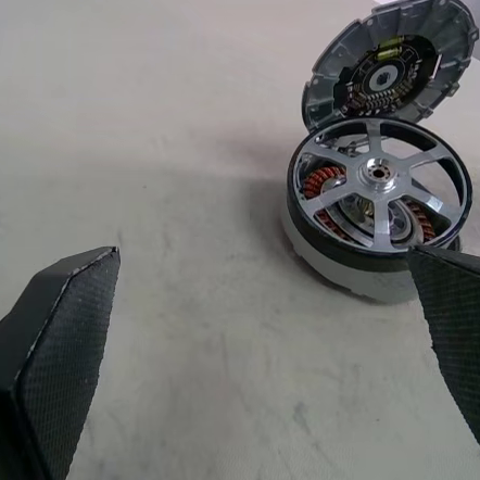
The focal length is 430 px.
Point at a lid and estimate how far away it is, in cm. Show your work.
Position in the image: (401, 59)
Edge pixels: (314, 65), (471, 53)
Size in pixels = √((471 - 314)² + (65 - 53)²) = 157 px
Physical size ≈ 6.9 cm
Distance = focal length × physical size / size in pixels = 430 × 6.9 / 157 = 18.9 cm
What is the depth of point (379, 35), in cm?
19.0
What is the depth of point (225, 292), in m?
0.208
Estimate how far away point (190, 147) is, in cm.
27.2
